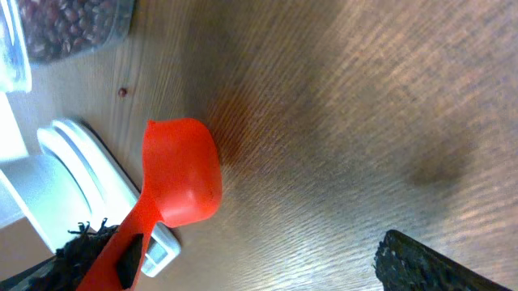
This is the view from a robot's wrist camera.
The scoop, left or right of the fingertips, and how much? A rough figure will do. Say it as you would aloud.
Answer: left: four centimetres
How far forward of the tool tip is the scoop, along the tool axis? A rough figure will do. Say it as you would aloud.
Answer: four centimetres
